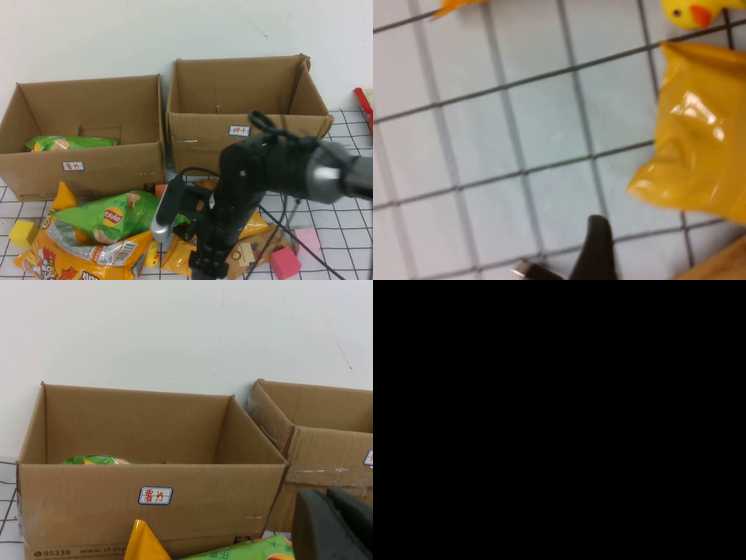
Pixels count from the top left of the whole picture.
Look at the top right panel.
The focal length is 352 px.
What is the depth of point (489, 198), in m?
0.210
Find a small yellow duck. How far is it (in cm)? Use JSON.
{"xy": [693, 10], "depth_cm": 16.1}
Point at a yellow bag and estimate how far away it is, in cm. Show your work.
Position in the image: (699, 151)
Endpoints: (685, 210), (719, 48)
Span in pixels = √((719 - 685)² + (210 - 48)²) = 166 px
Physical span ≈ 8.4 cm
Depth = focal length × physical span / span in pixels = 352 × 8.4 / 166 = 17.8 cm
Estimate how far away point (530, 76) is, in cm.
19.9
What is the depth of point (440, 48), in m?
0.203
